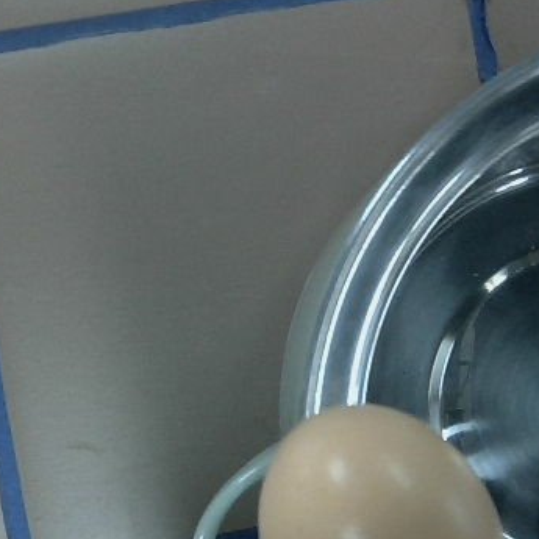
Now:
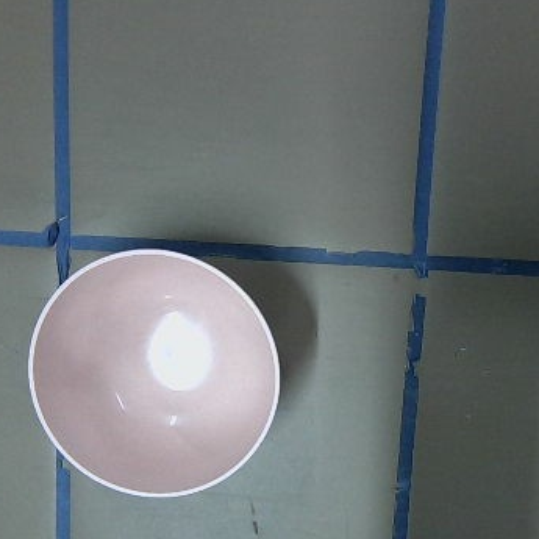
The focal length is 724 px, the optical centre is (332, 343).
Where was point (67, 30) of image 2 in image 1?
out of view
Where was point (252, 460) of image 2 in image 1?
out of view
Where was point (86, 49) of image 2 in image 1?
out of view
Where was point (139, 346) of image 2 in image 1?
out of view
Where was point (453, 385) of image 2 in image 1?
out of view
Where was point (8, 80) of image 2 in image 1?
out of view
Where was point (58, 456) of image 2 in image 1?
out of view
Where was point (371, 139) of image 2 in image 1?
out of view
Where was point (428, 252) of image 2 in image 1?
out of view
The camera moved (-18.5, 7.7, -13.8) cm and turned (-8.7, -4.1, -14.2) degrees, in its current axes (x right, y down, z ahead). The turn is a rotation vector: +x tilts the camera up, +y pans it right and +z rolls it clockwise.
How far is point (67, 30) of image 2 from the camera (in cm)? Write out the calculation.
Same point in image 1: out of view, so can't triangulate
Depth ≈ 46.3 cm
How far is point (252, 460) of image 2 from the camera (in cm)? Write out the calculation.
Same point in image 1: out of view, so can't triangulate
Depth ≈ 50.6 cm
